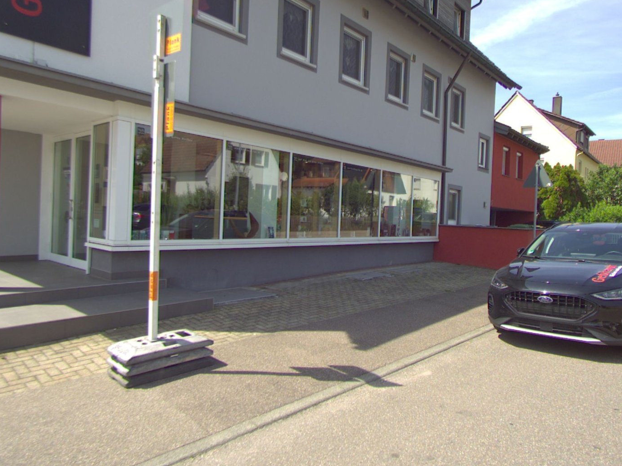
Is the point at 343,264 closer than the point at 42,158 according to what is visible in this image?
No

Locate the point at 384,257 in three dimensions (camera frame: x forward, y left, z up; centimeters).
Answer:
(1179, -193, -61)

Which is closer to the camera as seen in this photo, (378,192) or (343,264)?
(343,264)

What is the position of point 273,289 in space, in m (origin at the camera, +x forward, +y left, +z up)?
(8.00, 0.65, -0.97)

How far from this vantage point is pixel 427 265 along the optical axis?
40.8 feet

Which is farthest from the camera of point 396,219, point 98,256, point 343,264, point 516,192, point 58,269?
point 516,192

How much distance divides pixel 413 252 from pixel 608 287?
7.98 metres

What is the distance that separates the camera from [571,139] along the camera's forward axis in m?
31.2

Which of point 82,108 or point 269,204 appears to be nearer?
point 82,108

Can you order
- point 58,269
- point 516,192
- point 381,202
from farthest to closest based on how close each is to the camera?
point 516,192, point 381,202, point 58,269

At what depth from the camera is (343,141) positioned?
31.0 feet

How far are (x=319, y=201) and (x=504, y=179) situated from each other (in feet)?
33.9

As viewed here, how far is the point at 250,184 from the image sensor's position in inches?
346

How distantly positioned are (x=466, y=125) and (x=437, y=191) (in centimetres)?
323

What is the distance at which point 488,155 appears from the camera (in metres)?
17.0

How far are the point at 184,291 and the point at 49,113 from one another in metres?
3.15

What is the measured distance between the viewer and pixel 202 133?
7302mm

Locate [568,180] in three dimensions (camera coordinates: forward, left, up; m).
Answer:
(26.32, -15.34, 3.04)

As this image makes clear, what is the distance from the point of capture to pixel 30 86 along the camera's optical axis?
18.5 feet

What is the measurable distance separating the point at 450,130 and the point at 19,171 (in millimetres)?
11828

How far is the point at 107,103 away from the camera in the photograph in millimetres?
6267

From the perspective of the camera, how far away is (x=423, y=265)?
39.9 ft

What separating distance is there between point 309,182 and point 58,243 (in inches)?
226
